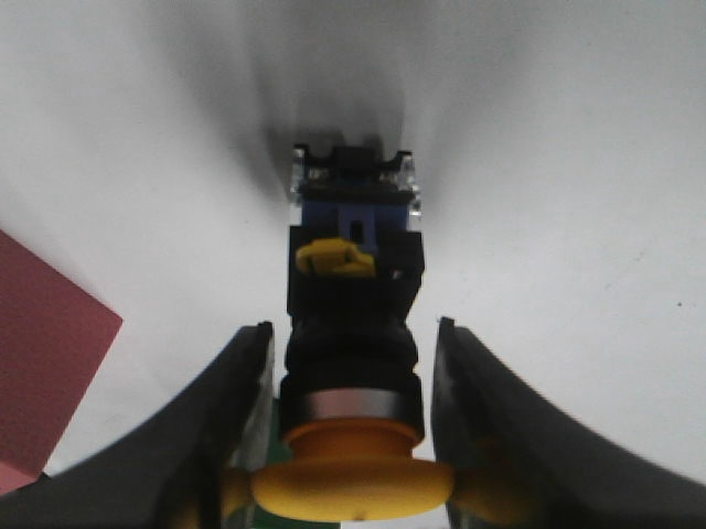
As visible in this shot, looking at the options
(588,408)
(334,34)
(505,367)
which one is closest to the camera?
(505,367)

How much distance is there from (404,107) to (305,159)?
0.088ft

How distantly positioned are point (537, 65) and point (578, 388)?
0.405 feet

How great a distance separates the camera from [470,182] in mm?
141

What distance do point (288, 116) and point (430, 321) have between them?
8.4 cm

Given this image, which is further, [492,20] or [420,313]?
[420,313]

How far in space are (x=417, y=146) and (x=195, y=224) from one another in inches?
2.79

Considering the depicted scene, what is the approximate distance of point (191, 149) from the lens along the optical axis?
5.68 inches

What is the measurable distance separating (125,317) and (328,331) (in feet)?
0.383

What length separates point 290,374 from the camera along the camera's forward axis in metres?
0.101

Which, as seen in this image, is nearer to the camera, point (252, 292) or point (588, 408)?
point (252, 292)

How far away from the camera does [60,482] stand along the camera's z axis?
6.4 cm

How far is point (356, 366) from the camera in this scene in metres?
0.098

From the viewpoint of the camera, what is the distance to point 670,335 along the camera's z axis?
0.171 metres

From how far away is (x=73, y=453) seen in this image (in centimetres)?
26.9

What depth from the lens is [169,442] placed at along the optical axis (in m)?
0.072

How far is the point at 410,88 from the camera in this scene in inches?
4.98

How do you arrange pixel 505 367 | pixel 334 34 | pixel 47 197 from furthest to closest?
pixel 47 197 → pixel 334 34 → pixel 505 367

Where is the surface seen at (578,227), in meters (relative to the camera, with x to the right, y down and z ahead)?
(0.061, -0.003, 0.148)

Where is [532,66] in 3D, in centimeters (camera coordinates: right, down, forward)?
(3.9, -3.8, 12.0)

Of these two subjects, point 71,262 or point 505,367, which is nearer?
point 505,367

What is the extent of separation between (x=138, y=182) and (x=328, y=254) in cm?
7.3

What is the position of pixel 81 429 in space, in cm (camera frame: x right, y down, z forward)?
(-12.5, 8.7, 25.1)
